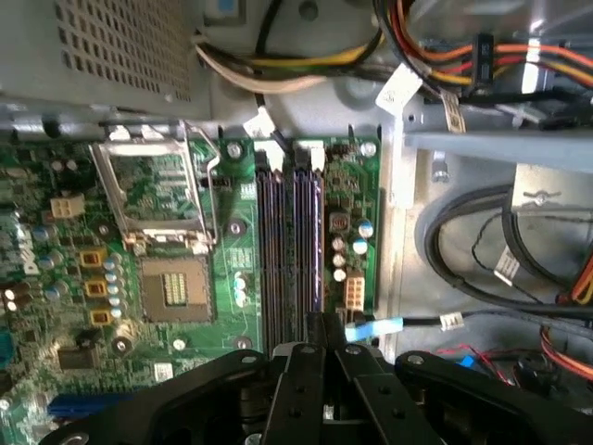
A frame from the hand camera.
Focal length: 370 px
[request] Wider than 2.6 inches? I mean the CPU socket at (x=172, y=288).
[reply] no
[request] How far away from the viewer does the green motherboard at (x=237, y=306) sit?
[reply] around 220 millimetres
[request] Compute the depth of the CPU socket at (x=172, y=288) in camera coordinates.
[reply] around 216 millimetres
